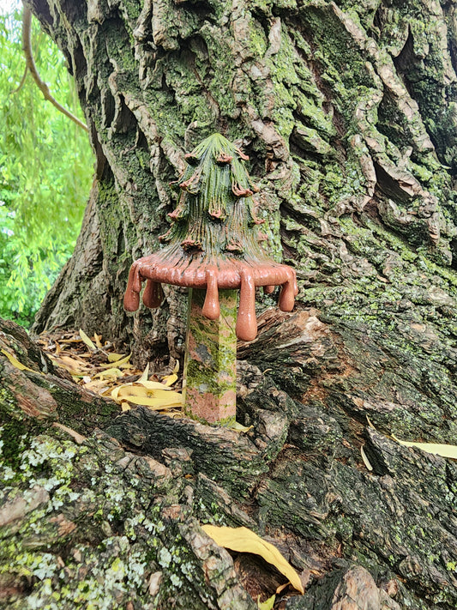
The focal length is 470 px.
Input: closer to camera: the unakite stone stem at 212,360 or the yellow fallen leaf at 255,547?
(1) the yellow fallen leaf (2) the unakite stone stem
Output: 1
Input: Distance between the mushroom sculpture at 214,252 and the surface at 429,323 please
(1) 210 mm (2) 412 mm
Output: 1
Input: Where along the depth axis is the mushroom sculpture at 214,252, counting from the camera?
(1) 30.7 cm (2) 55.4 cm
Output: 1
